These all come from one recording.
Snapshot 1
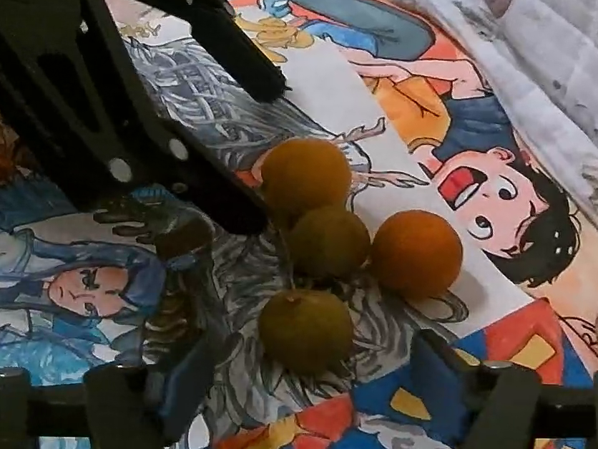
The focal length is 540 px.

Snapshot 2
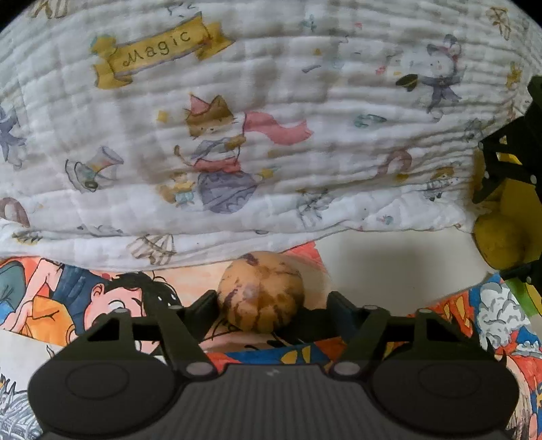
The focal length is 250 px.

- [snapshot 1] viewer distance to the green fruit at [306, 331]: 159 millimetres.
